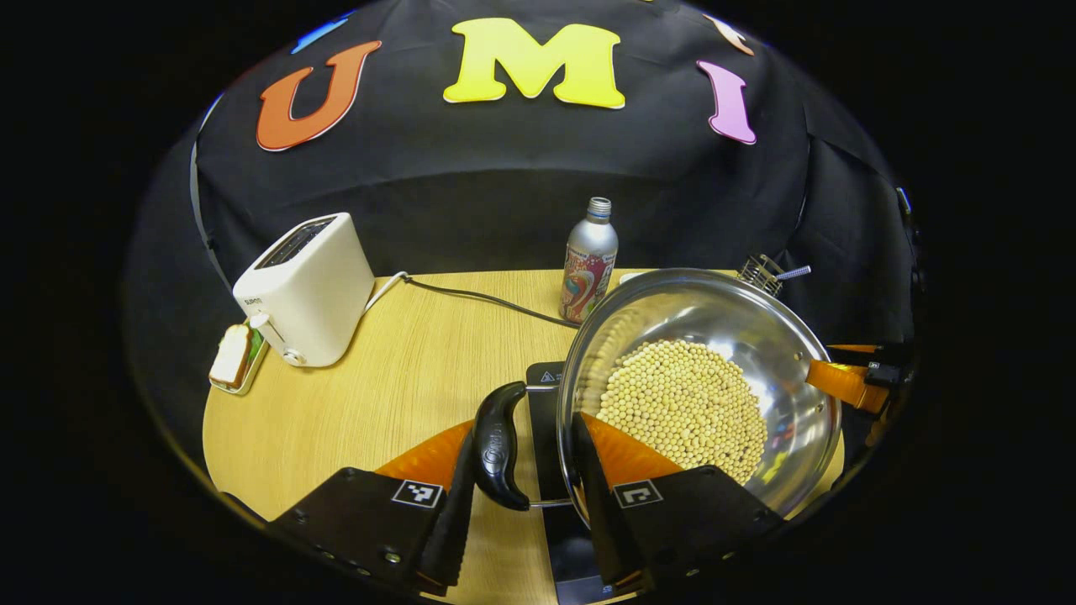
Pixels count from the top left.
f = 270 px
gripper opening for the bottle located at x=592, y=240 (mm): 53
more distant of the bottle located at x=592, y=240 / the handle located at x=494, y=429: bottle
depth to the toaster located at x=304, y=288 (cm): 21.0
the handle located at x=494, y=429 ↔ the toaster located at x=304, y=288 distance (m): 0.265
